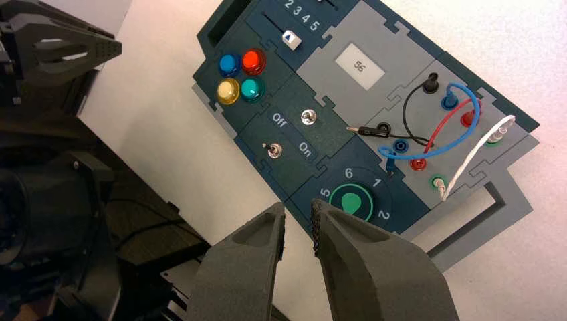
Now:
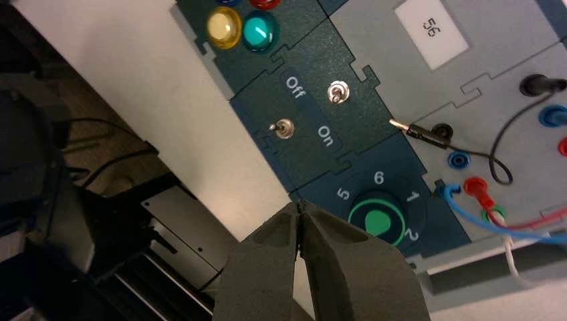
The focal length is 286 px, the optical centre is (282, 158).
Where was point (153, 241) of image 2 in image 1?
[171, 302]
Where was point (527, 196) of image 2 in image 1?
[456, 162]
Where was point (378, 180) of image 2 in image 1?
[349, 175]
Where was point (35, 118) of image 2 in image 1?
[88, 177]
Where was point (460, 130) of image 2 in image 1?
[395, 124]
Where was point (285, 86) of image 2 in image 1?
[272, 120]
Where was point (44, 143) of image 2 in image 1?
[91, 196]
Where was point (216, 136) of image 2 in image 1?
[226, 184]
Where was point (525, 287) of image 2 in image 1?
[482, 243]
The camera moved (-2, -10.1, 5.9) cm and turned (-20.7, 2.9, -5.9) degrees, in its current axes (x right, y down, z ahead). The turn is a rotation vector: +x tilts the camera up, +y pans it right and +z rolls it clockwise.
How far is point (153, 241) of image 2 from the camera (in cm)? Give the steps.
Match in image 1: (171, 302)
Lens distortion: small
Corrected for the turn = (171, 302) rotated by (20.7, -2.9, 5.9) degrees = (158, 178)
Shift in y = 178 - 241 = -63 px
Pixels from centre = 178 - 158 = 20 px
Depth = (focal length × move down - pixels from centre × move ahead) / shift = (286 × (-10.1) - 20 × 5.9) / (-63) = (-2888.6 - 118) / (-63) = -3006.6 / (-63) = 47.7 cm
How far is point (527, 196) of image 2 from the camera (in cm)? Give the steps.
Match in image 1: (456, 162)
Lens distortion: small
Corrected for the turn = (456, 162) rotated by (20.7, -2.9, 5.9) degrees = (449, 74)
Shift in y = 74 - 196 = -122 px
Pixels from centre = 74 - 158 = -84 px
Depth = (focal length × move down - pixels from centre × move ahead) / shift = (286 × (-10.1) - (-84) × 5.9) / (-122) = (-2888.6 - (-495.6)) / (-122) = -2393 / (-122) = 19.6 cm
